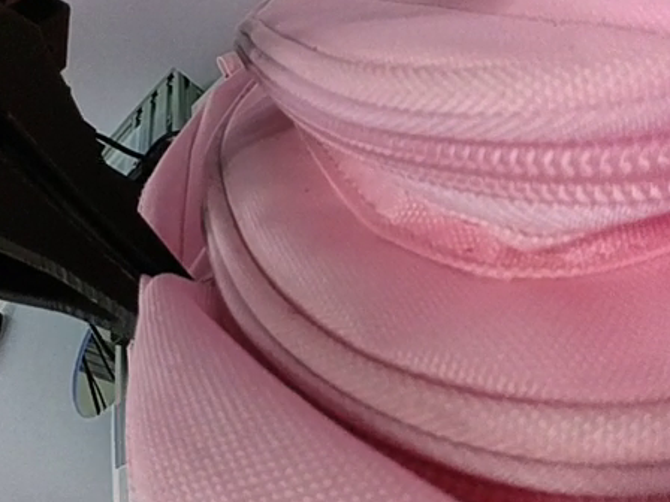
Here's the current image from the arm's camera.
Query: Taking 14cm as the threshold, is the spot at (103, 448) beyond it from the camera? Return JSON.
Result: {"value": true}
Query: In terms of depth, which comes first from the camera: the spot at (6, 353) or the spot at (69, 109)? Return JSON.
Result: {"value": "spot at (69, 109)"}
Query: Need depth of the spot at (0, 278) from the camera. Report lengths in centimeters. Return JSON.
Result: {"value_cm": 11.0}
